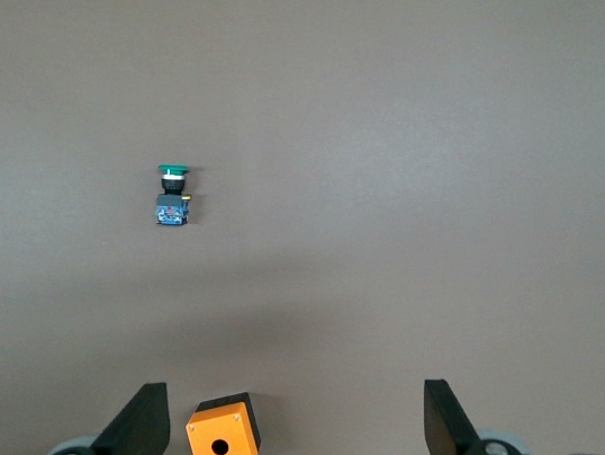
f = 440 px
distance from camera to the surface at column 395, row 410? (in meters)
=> Somewhere near 0.606 m.
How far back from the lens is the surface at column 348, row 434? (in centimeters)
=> The surface at column 348, row 434 sits about 61.2 cm away.
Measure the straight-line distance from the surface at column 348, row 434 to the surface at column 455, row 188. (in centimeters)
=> It comes to 37.7 cm.
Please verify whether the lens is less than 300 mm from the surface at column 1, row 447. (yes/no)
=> No.
